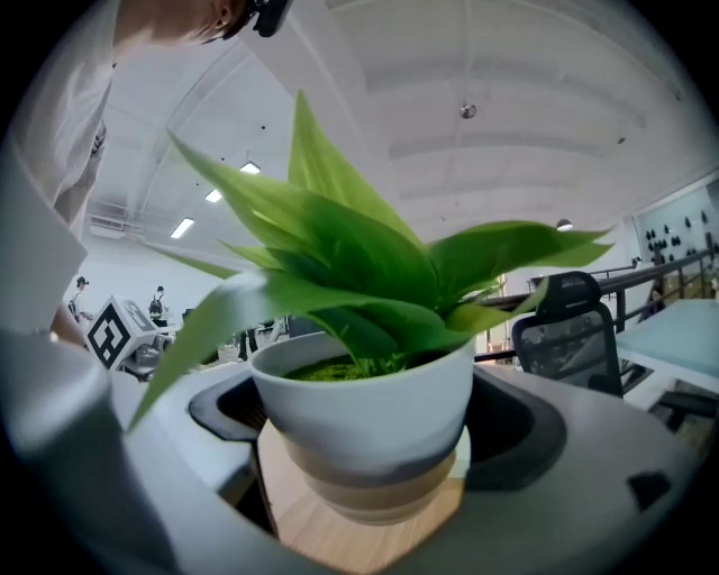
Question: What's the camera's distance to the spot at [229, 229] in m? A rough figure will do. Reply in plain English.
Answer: Looks like 4.3m.

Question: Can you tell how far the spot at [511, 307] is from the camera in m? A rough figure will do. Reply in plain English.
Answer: The depth is 0.5m.

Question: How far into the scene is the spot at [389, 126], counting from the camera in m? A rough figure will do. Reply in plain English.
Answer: Around 2.1m.

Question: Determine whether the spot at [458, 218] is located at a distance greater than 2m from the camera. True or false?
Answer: True.

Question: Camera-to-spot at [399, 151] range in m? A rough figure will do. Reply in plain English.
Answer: 2.6m or so.

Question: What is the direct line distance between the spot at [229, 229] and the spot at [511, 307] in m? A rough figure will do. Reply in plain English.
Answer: Roughly 6.4m in a straight line.

